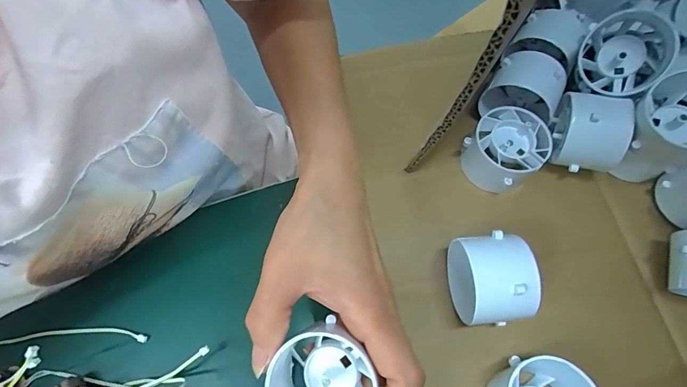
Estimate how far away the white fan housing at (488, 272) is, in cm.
22.7
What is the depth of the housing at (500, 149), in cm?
26.2
